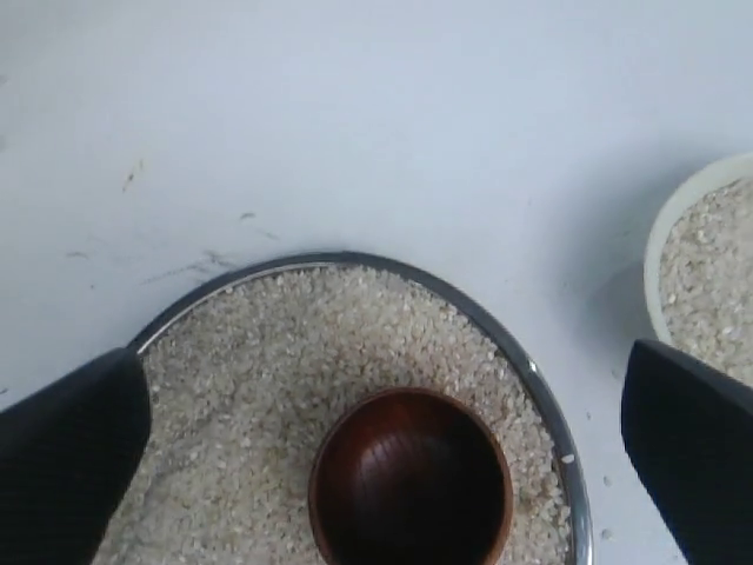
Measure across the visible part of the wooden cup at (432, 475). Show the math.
Real size ≈ 7.4 cm
Edges: (311, 475), (510, 475)
Size in the image = 510 - 311 = 199 px
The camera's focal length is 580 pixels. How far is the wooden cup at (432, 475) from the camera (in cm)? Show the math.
Depth = focal length × real size / size in the image = 580 × 7.4 / 199 = 21.6 cm
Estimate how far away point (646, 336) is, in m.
0.282
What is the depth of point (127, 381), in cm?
9.7
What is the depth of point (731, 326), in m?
0.229
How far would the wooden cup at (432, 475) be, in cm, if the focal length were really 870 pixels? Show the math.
Depth = focal length × real size / size in the image = 870 × 7.4 / 199 = 32.4 cm
